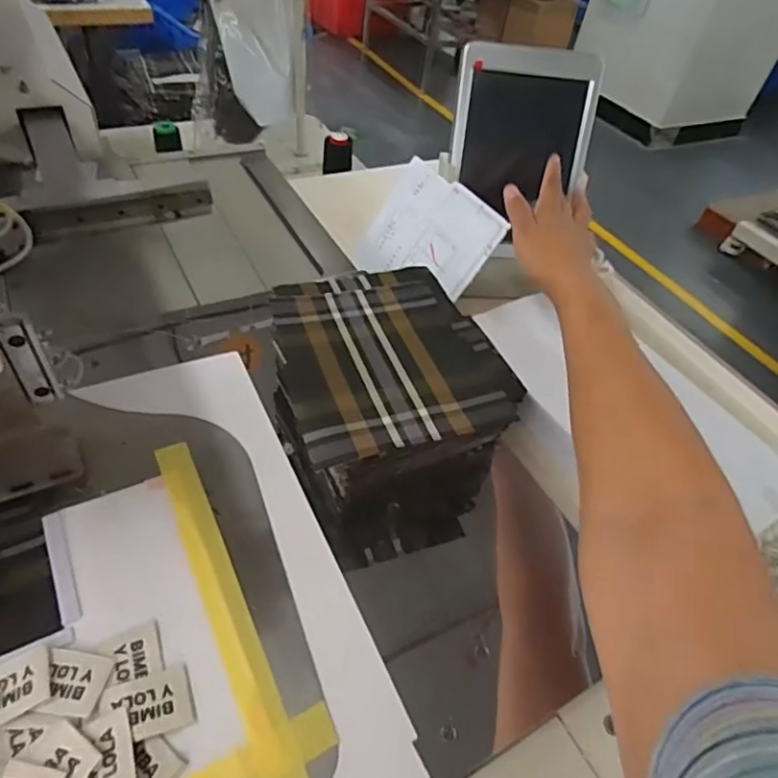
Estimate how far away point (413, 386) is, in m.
0.427
